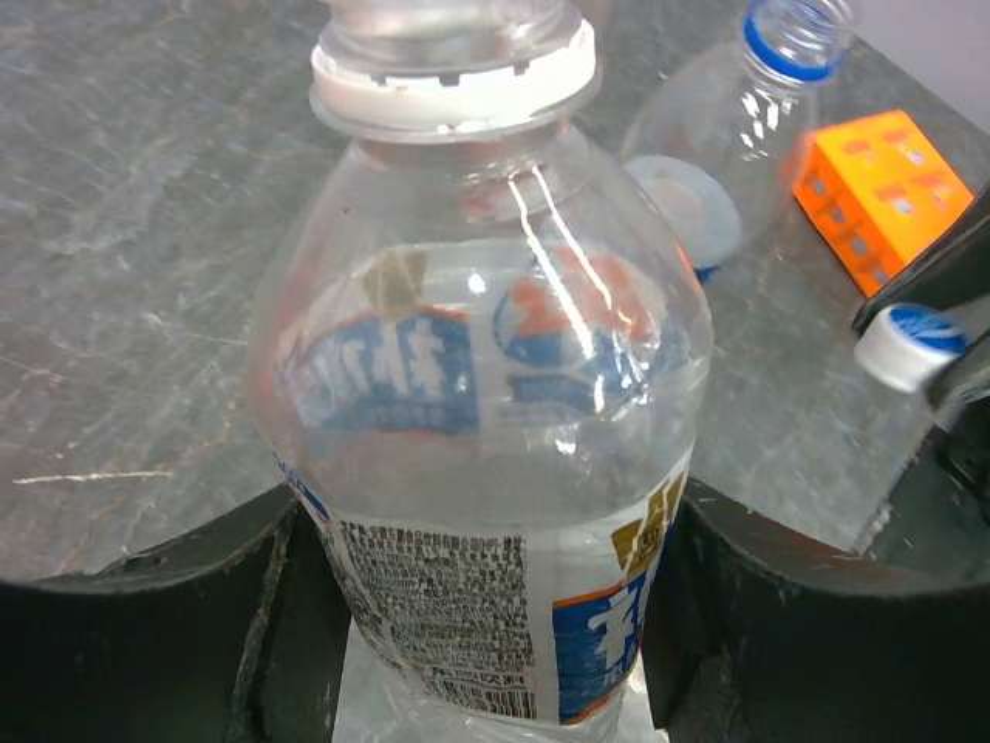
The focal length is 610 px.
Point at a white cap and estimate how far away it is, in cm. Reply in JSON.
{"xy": [908, 341], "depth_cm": 18.5}
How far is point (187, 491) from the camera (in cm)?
29.9
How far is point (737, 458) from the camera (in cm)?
36.8
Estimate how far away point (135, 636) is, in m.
0.052
